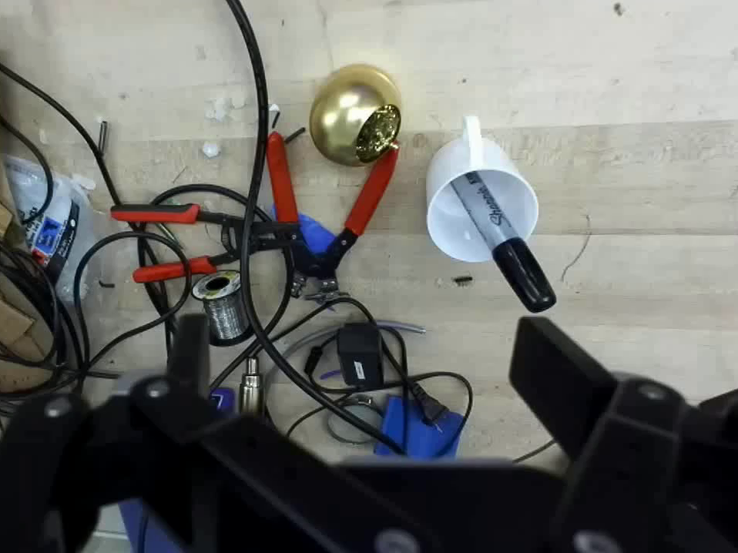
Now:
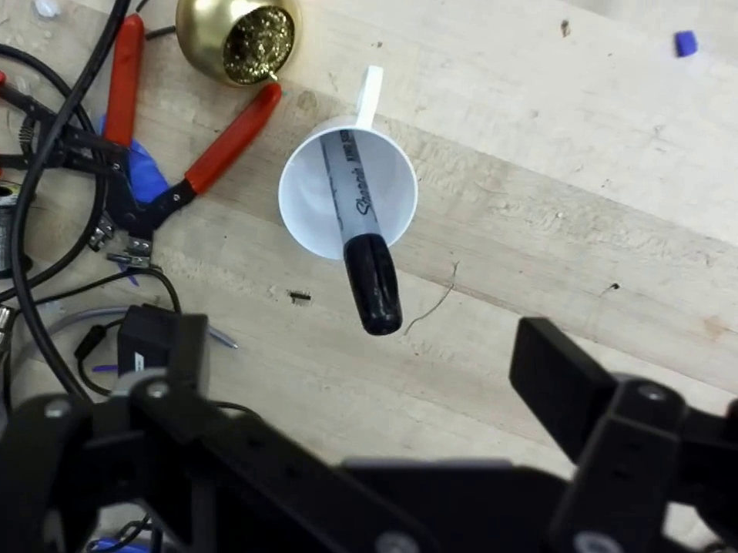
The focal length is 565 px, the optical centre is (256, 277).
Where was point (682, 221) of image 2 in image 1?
out of view
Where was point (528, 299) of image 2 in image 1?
[663, 221]
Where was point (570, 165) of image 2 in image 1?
[662, 107]
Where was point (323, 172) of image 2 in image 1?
[452, 191]
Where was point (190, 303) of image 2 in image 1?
[378, 311]
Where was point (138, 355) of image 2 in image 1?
[356, 362]
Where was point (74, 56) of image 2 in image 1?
[238, 173]
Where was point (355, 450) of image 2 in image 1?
hidden
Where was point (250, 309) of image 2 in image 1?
[426, 300]
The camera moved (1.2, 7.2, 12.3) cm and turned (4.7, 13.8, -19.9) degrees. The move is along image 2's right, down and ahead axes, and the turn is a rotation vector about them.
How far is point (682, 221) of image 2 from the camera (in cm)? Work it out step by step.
Same point in image 1: out of view, so can't triangulate
Depth by eye ≈ 35.7 cm
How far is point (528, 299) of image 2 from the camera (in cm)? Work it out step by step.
Same point in image 1: (663, 221)
Lens distortion: small
Corrected for the turn = (663, 221) rotated by (-4.7, -13.8, 19.9) degrees = (475, 374)
Disparity in y = 374 - 299 = 75 px
Pixels from centre = 374 - 277 = 97 px
Depth = (focal length × move down - pixels from centre × move ahead) / disparity = (565 × 7.2 - 97 × 12.3) / 75 = (4068 - 1193.1) / 75 = 2874.9 / 75 = 38.3 cm
